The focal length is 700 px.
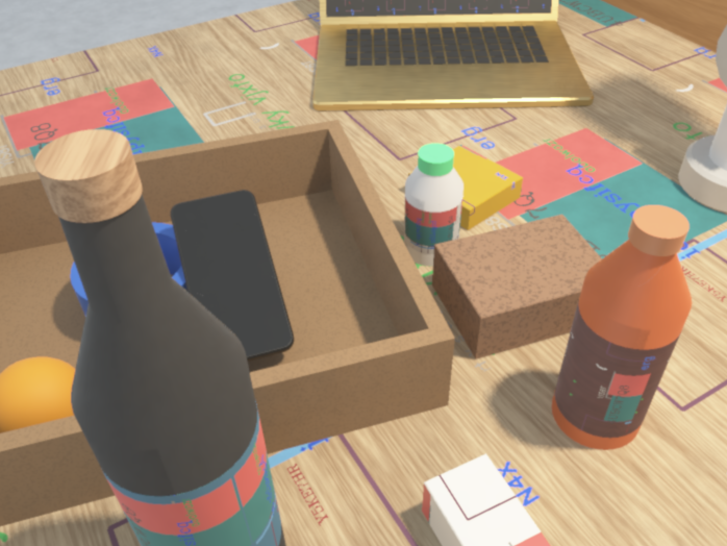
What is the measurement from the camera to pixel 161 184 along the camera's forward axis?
2.150 ft

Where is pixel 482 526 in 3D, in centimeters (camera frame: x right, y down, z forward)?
(7.0, 15.0, 40.9)

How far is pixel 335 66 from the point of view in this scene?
900 millimetres

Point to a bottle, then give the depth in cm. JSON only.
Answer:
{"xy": [161, 383], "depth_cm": 27.3}

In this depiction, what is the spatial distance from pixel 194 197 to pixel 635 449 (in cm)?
44.8

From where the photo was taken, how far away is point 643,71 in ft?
2.946

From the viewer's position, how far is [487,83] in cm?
85.7

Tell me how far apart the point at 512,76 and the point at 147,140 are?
17.72 inches

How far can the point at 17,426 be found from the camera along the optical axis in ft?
1.499

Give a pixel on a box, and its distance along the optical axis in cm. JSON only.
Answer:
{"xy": [512, 282], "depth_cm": 54.4}

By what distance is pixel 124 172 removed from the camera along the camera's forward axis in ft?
0.749

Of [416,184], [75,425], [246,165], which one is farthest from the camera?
[246,165]

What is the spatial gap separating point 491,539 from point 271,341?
218 mm

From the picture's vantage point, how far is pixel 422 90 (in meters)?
0.849

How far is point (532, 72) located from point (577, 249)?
0.386 m

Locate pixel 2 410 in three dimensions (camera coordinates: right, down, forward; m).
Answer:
(-0.234, 0.089, 0.455)

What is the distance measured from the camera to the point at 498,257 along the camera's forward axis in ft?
1.857

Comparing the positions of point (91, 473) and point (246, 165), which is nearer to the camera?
point (91, 473)

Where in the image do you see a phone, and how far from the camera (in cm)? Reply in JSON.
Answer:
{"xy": [233, 269], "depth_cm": 55.2}
